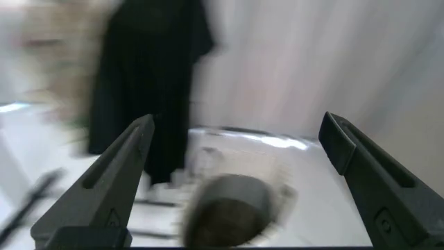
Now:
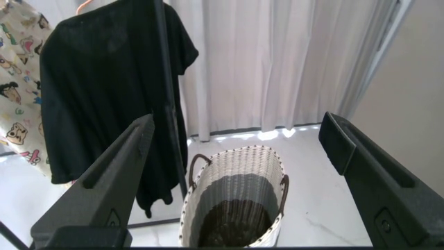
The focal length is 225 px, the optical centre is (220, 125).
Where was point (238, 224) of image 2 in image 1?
[229, 223]
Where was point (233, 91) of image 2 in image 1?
[253, 92]
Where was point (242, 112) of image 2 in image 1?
[257, 114]
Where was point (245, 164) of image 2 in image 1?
[248, 166]
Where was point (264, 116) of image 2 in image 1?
[277, 123]
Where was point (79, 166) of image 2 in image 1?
[96, 132]
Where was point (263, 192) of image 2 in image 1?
[260, 197]
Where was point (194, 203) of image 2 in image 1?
[196, 194]
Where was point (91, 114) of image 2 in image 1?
[119, 85]
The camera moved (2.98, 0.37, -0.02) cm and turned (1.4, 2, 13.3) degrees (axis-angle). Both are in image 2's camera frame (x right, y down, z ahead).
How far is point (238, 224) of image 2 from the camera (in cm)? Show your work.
In image 1: (229, 223)
Lens distortion: small
With the camera's turn undone = (229, 223) rotated by (-1.4, -2, -13.3) degrees = (244, 225)
Shift in x = 244 - 238 = 6 px, too small to triangulate
Depth by eye ≈ 106.5 cm
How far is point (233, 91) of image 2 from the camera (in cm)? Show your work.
In image 1: (253, 92)
Lens distortion: small
With the camera's turn undone = (253, 92) rotated by (-1.4, -2, -13.3) degrees = (237, 92)
Shift in x = 237 - 233 = 4 px, too small to triangulate
Depth by eye ≈ 156.2 cm
